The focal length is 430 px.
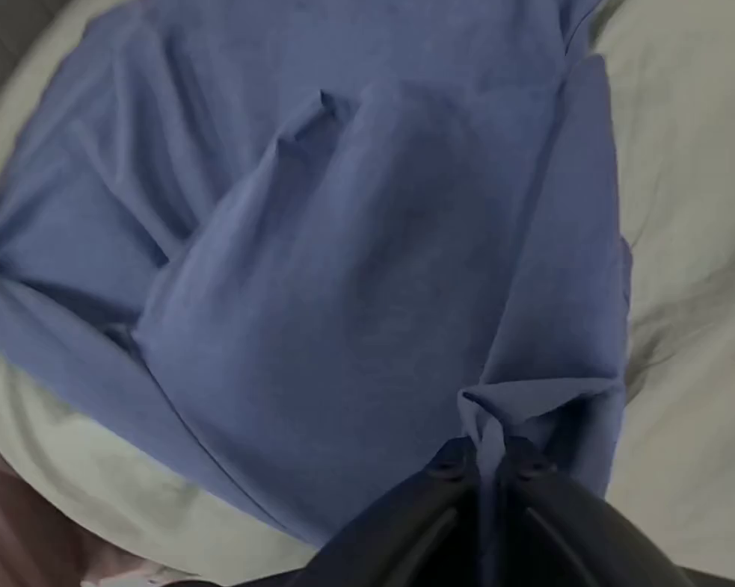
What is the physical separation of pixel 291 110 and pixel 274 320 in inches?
4.31

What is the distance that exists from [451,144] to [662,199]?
91 millimetres

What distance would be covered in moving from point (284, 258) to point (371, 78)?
0.10 m

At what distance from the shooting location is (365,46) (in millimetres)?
206

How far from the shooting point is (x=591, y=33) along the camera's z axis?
0.549 ft

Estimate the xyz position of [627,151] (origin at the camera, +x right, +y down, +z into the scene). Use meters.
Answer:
(0.103, -0.058, 0.142)

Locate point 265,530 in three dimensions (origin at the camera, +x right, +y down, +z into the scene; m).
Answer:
(-0.049, 0.100, 0.166)

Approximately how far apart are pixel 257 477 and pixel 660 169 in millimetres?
204

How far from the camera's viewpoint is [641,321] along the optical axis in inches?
4.80

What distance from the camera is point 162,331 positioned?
194 mm

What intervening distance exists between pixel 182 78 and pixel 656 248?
29.8cm

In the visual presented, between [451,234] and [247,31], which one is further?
[247,31]

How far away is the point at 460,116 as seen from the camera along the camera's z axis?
17.5 cm

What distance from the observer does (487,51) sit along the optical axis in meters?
0.18

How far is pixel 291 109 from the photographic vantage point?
0.21m

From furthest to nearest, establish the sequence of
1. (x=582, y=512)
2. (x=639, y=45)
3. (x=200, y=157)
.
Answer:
1. (x=200, y=157)
2. (x=639, y=45)
3. (x=582, y=512)

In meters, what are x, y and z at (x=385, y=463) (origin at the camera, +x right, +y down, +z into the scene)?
(0.004, 0.061, 0.146)

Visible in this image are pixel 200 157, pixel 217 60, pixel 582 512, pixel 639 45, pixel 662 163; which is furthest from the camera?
pixel 217 60

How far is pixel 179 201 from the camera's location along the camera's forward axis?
222 millimetres

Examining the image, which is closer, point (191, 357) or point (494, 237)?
point (494, 237)

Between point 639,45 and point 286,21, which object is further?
point 286,21

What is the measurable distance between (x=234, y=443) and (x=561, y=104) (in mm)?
200

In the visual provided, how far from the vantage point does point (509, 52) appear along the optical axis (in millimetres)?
177
